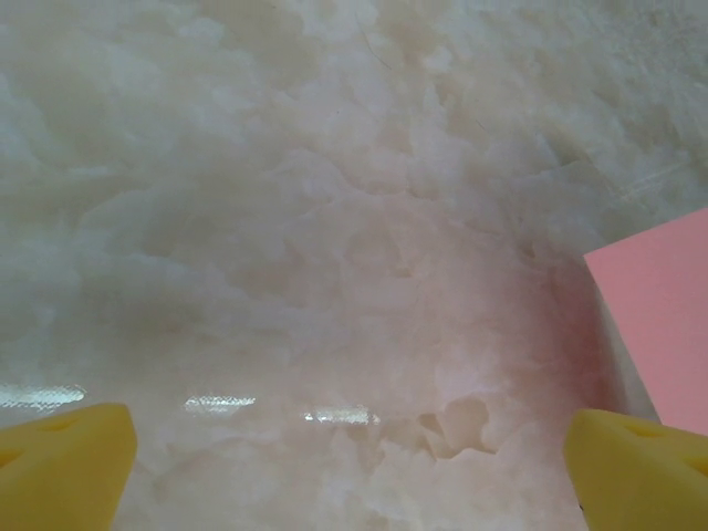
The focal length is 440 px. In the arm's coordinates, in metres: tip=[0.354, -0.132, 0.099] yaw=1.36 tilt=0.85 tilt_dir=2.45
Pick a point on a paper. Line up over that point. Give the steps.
Paper: at (662, 315)
Spot straight below the gripper: (245, 411)
Offset right in the picture ~ 0.125 m
Offset up in the picture ~ 0.034 m
Picture right, in the arm's axes = (cos(yaw), sin(yaw)) = (cos(1.36), sin(1.36)) = (0.209, 0.978)
Picture up, in the arm's axes = (-sin(yaw), cos(yaw)) = (-0.978, 0.209)
Move = offset right * picture right + offset up * picture up = 0.125 * (0.209, 0.978) + 0.034 * (-0.978, 0.209) = (-0.007, 0.129) m
Target = tip + move = (0.354, -0.132) + (-0.007, 0.129) = (0.347, -0.003) m
Distance to move = sqrt((-0.007)**2 + 0.129**2) = 0.129 m
Lined up before the move (within 0.02 m)? 0.129 >= 0.02, so no
